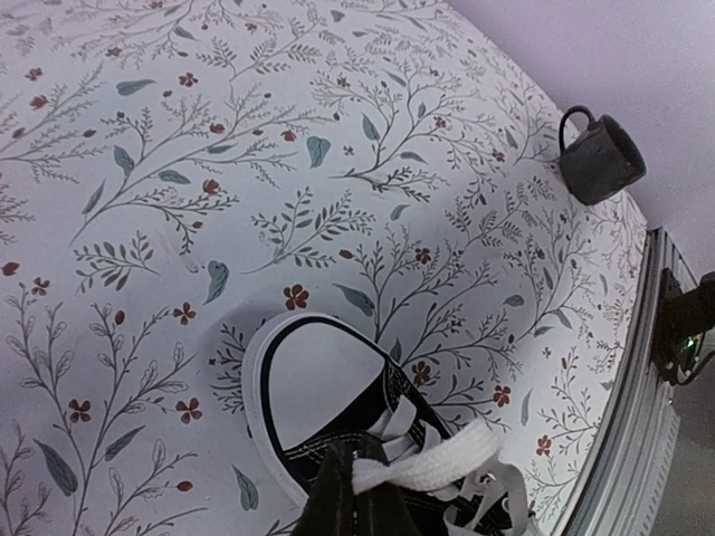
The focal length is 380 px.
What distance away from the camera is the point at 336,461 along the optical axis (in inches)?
3.11

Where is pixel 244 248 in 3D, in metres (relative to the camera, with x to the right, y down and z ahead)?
(-0.069, -0.009, 0.231)

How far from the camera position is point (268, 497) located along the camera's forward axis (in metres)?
0.177

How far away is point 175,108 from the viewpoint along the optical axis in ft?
0.826

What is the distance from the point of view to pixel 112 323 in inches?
7.15

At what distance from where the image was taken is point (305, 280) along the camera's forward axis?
9.38 inches

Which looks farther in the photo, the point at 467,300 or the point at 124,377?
the point at 467,300

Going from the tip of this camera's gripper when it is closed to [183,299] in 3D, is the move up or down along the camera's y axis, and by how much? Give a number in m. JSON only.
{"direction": "up", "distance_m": 0.030}

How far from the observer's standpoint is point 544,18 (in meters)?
0.473

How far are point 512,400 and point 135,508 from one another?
262 mm

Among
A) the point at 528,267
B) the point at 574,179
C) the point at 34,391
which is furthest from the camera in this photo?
the point at 574,179

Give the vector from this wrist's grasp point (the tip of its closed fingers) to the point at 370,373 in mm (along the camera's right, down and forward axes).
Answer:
(8, 3, 90)

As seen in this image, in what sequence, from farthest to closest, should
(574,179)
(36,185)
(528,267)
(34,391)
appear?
(574,179), (528,267), (36,185), (34,391)

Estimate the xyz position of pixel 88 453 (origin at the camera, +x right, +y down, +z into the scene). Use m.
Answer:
(-0.139, 0.100, 0.149)

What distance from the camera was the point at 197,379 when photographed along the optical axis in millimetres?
189

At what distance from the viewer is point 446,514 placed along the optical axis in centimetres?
16.5

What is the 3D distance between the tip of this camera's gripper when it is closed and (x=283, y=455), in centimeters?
8.7

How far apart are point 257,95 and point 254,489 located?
0.283 m

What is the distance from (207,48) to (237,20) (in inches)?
2.43

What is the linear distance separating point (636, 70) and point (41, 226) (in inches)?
28.88

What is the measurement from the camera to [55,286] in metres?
0.174

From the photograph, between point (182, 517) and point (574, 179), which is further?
point (574, 179)

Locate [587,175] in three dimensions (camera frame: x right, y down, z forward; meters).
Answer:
(0.280, -0.105, 0.393)

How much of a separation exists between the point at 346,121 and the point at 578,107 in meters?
0.291

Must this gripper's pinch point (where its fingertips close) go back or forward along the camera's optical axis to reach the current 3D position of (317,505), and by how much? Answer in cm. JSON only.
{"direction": "back", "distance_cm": 3.1}

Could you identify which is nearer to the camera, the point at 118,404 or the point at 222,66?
the point at 118,404

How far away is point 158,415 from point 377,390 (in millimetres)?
117
